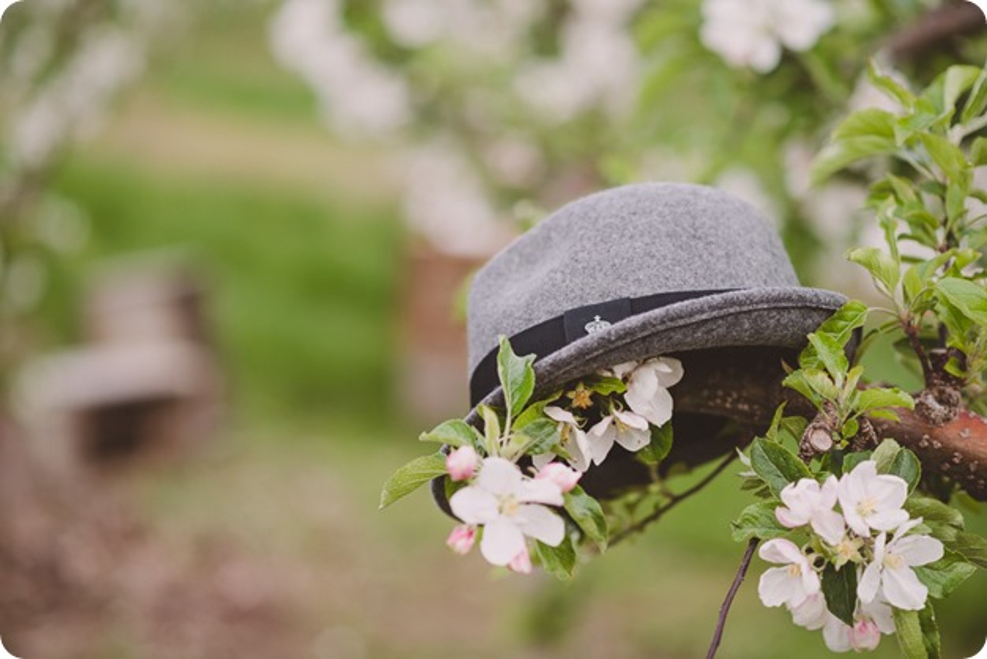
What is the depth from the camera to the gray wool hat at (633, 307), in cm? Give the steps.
Edge pixels: (468, 378), (846, 299)
Actual size across the line of sight ≈ 36.7 cm
Size in the image = √((846 - 468)² + (378 - 299)²) = 386 px
Focal length ≈ 1020 px
Distance from the camera = focal length × actual size / size in the image = 1020 × 36.7 / 386 = 97.0 cm
